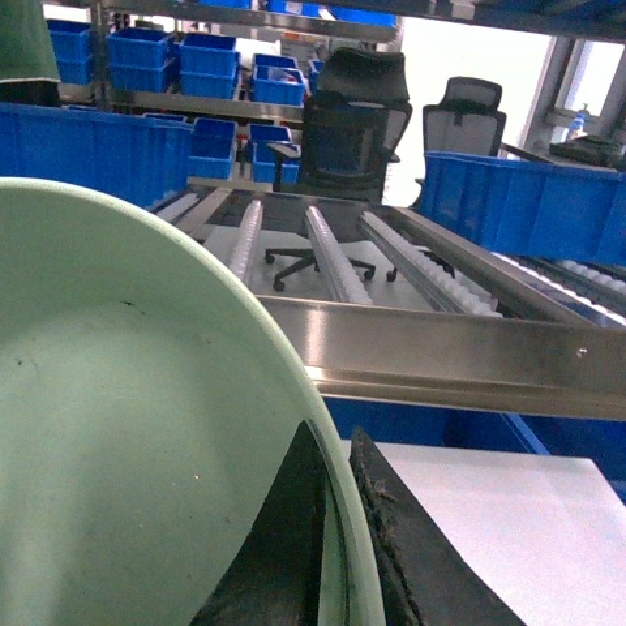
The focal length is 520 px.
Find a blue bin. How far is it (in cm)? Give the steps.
Pixel: (514, 208)
Edges: (541, 255), (550, 165)
Size in the image = √((550 - 541)² + (255 - 165)²) = 90 px
True size ≈ 18.2 cm
Depth = focal length × true size / size in the image = 520 × 18.2 / 90 = 105.2 cm
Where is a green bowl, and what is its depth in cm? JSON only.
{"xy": [82, 404], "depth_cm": 12.0}
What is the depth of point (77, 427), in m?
0.119
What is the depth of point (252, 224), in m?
1.062
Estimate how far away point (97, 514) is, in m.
0.117
